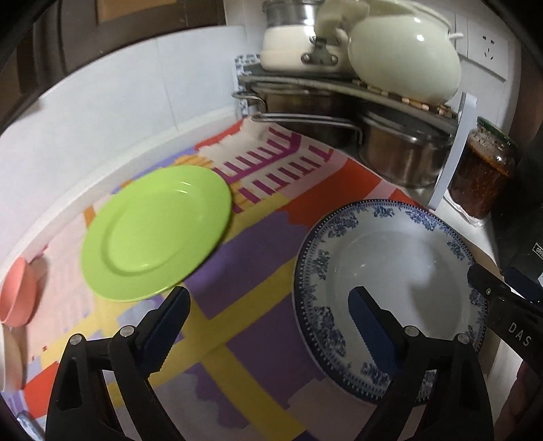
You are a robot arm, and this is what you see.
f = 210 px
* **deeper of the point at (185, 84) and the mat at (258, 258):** The point at (185, 84).
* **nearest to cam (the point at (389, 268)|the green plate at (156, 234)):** The point at (389, 268).
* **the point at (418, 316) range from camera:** 0.139 m.
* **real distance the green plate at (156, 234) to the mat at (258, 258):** 0.130 m.
